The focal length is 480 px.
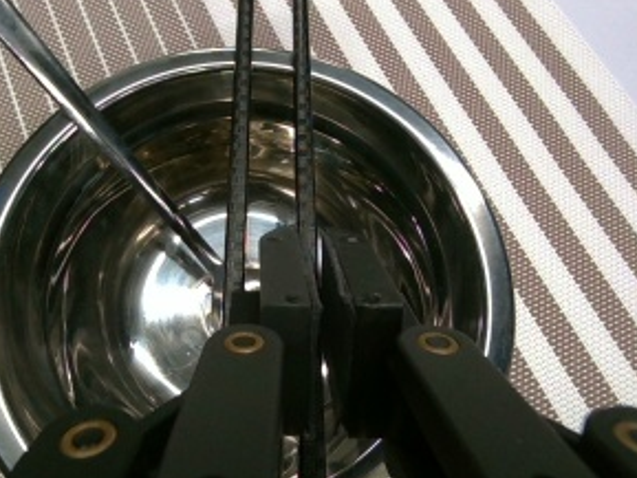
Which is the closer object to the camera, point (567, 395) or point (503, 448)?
point (503, 448)

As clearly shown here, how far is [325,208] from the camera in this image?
16.5 cm

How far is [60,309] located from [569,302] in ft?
0.57

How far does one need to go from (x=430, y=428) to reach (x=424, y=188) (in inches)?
3.53

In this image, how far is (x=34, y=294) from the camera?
12.3cm

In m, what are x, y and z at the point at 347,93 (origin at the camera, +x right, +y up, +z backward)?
(0.008, 0.042, -0.141)

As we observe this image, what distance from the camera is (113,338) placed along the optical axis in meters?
0.15

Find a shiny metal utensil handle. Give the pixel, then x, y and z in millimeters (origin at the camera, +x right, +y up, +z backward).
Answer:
(78, 109), at (-65, 35, -124)

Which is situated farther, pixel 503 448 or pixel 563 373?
pixel 563 373

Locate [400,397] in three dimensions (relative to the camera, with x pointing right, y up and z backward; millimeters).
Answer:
(12, -24, -74)

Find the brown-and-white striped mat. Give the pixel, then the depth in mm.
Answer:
[574,175], 204 mm

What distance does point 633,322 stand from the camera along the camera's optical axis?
186 mm

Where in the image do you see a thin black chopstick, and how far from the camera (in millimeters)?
(305, 109), 119 millimeters

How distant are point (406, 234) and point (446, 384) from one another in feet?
0.30

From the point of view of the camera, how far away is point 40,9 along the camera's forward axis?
19.6 cm

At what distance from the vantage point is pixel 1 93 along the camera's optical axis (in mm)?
181

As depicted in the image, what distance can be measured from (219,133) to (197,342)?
0.226ft

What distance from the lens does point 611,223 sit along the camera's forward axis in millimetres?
198

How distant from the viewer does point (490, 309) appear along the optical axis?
12.5 cm

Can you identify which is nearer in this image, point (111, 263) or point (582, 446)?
point (582, 446)
